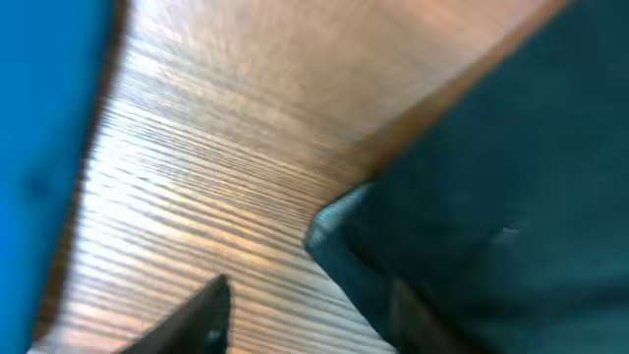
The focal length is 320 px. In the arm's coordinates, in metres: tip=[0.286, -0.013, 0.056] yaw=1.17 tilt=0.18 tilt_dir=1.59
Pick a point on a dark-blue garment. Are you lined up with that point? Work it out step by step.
Dark-blue garment: at (55, 30)
Spot straight below the gripper: (289, 187)
Error right in the image ≈ -0.085 m
Error up in the image ≈ 0.073 m
Image right, in the arm's axes = (cos(yaw), sin(yaw)) = (cos(1.17), sin(1.17)) = (0.390, 0.921)
Image up, in the arm's axes = (-sin(yaw), cos(yaw)) = (-0.921, 0.390)
Move = error right × image right + error up × image up = -0.085 × (0.390, 0.921) + 0.073 × (-0.921, 0.390) = (-0.100, -0.050) m
Goal = tip + move = (0.286, -0.013) + (-0.100, -0.050) = (0.186, -0.063) m
Distance to move = √((-0.100)² + (-0.050)²) = 0.112 m
Lined up (within 0.02 m)? 0.112 ≥ 0.02, so no
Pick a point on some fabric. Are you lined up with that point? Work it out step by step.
Fabric: at (487, 222)
Spot straight below the gripper: (289, 187)
Error right in the image ≈ 0.117 m
Error up in the image ≈ -0.028 m
Image right, in the arm's axes = (cos(yaw), sin(yaw)) = (cos(1.17), sin(1.17)) = (0.390, 0.921)
Image up, in the arm's axes = (-sin(yaw), cos(yaw)) = (-0.921, 0.390)
Move = error right × image right + error up × image up = 0.117 × (0.390, 0.921) + (-0.028) × (-0.921, 0.390) = (0.071, 0.097) m
Goal = tip + move = (0.286, -0.013) + (0.071, 0.097) = (0.357, 0.084) m
Distance to move = √(0.071² + 0.097²) = 0.120 m
Lined up (within 0.02 m)? 0.120 ≥ 0.02, so no
